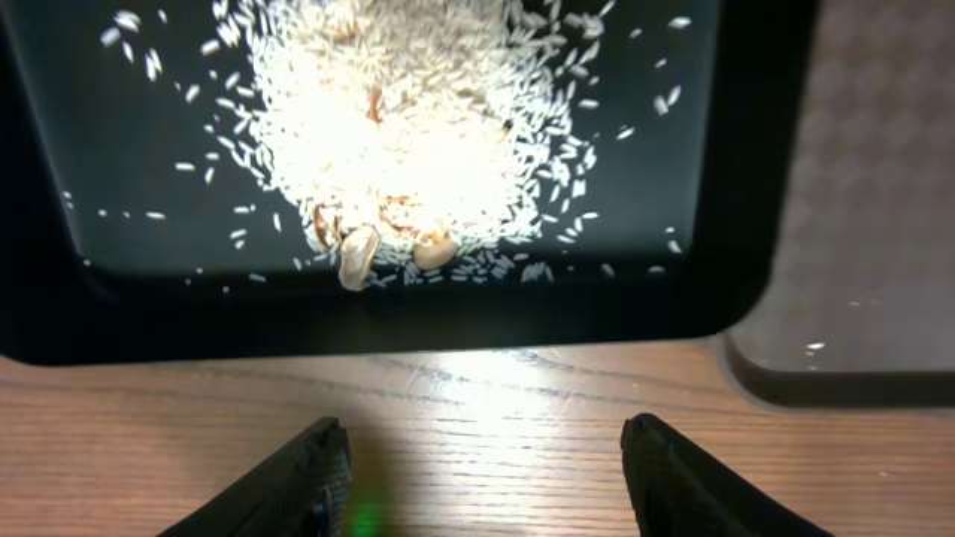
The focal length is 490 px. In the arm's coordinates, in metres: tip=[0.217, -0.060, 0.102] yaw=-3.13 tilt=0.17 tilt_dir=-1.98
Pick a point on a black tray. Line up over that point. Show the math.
Black tray: pixel (84, 313)
Where the gripper would land: (460, 273)
Error right in the picture ≈ -0.144 m
Error up in the picture ≈ -0.012 m
Picture right, in the arm's axes = (cos(yaw), sin(yaw)) = (cos(-3.13), sin(-3.13)) = (-1.000, -0.012)
Picture up, in the arm's axes = (-sin(yaw), cos(yaw)) = (0.012, -1.000)
Move = error right × picture right + error up × picture up = -0.144 × (-1.000, -0.012) + (-0.012) × (0.012, -1.000) = (0.144, 0.014) m
Target = tip + move = (0.217, -0.060) + (0.144, 0.014) = (0.361, -0.046) m
Distance to move = √(0.144² + 0.014²) = 0.145 m
Lined up already (within 0.02 m)? 0.145 ≥ 0.02, so no
